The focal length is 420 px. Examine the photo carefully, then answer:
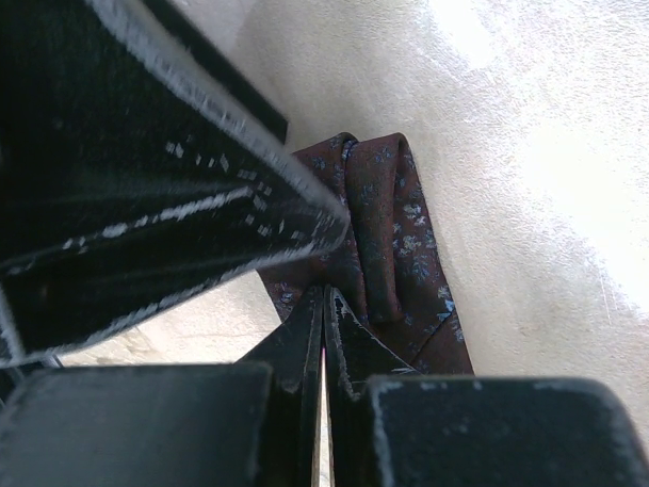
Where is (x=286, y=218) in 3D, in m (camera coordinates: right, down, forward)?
(-0.009, -0.006, 0.103)

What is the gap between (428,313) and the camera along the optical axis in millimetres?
144

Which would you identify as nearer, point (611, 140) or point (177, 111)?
point (177, 111)

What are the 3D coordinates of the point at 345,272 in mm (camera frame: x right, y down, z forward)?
(7, 10, 143)

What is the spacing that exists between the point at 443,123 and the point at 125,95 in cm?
10.3

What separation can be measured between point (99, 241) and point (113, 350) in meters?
0.15

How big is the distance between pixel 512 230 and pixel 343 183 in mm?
59

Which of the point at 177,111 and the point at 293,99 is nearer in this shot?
the point at 177,111

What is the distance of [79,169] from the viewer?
2.86 inches

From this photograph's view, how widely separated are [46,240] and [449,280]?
0.12 metres

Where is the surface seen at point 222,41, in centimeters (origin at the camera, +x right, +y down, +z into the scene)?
(-3.9, -7.7, 16.0)

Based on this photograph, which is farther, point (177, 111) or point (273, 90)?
point (273, 90)

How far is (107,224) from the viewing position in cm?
7.7

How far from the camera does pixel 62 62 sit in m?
0.06

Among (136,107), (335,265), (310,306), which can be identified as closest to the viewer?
(136,107)

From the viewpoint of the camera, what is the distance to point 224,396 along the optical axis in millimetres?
32

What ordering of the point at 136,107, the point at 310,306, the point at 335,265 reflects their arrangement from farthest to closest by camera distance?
the point at 335,265 > the point at 310,306 > the point at 136,107

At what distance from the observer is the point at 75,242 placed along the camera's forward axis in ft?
0.24

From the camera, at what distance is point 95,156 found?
0.237 ft

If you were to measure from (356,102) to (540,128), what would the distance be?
6.1 centimetres

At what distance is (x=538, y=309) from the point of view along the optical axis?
141 millimetres

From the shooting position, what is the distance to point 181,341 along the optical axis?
195 millimetres

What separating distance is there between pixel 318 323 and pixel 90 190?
60 mm
